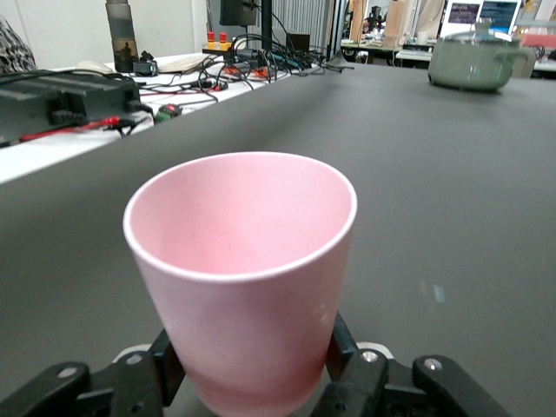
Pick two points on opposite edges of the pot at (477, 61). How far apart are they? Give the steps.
True span ~ 19.8 cm
Edge pixels: (467, 31), (491, 91)
Apparent span = sqrt((491 - 467)**2 + (91 - 31)**2) = 65 px
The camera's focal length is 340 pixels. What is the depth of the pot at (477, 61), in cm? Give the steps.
Depth = focal length * true span / apparent span = 340 * 19.8 / 65 = 103.6 cm
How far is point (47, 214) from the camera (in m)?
0.306
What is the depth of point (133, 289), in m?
0.227
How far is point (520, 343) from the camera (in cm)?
20.2
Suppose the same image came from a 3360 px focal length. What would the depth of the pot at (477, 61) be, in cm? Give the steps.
Depth = focal length * true span / apparent span = 3360 * 19.8 / 65 = 1023.5 cm
